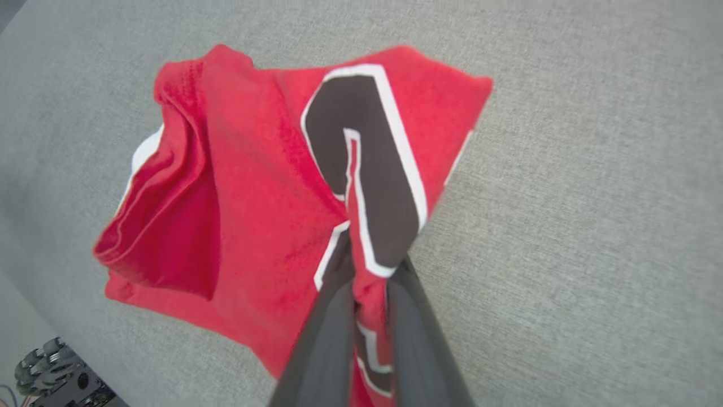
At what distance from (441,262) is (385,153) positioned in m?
0.104

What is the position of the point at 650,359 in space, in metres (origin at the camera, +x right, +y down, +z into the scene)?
(0.140, 0.076, 0.125)

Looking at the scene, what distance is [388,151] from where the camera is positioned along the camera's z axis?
0.220ft

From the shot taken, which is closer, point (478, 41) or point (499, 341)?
point (499, 341)

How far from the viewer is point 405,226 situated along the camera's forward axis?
65mm

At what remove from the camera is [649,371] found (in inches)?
4.88

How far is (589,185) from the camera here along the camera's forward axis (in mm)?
148

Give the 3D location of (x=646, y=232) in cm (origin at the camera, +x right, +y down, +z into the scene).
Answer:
(14.8, 1.5, 13.7)

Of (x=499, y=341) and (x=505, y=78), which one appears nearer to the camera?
(x=499, y=341)

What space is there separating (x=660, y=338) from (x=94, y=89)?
459mm

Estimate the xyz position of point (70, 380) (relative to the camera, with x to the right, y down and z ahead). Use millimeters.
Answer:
(-469, 288, 415)

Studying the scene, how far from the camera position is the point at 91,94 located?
0.254 metres

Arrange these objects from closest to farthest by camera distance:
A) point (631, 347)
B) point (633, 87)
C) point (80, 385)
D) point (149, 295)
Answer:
point (631, 347) < point (633, 87) < point (149, 295) < point (80, 385)

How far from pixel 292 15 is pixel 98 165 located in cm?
21.1

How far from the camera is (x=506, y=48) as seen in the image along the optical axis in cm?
17.9

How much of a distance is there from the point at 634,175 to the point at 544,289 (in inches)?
3.17

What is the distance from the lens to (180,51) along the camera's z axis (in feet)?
0.780

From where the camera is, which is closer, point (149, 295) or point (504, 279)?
point (504, 279)

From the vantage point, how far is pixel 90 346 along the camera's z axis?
0.207 meters

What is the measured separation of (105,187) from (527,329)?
0.320 metres

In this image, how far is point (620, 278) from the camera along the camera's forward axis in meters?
0.135

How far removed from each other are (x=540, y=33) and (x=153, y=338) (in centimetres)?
33.9

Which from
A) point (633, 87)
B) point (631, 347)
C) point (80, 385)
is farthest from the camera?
point (80, 385)
